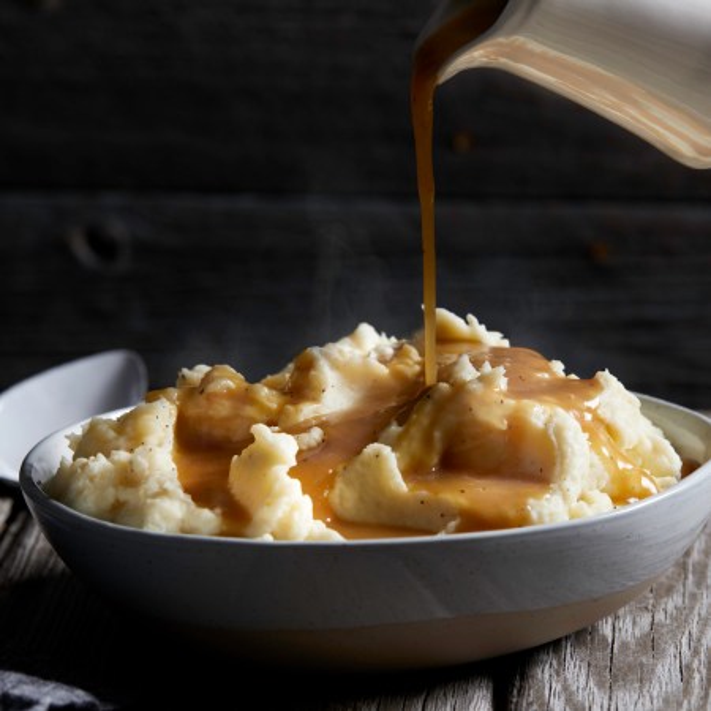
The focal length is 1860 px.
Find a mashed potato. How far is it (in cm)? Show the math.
Location: (373, 443)
Edges: (60, 466), (658, 433)
Size in the image = sqrt((658 - 60)^2 + (466 - 433)^2) = 599 px
Physical size ≈ 20.0 cm
Depth = focal length * physical size / size in the image = 1860 * 20.0 / 599 = 62.1 cm
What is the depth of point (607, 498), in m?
0.612
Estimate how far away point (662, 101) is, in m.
0.630
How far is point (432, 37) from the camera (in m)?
0.663
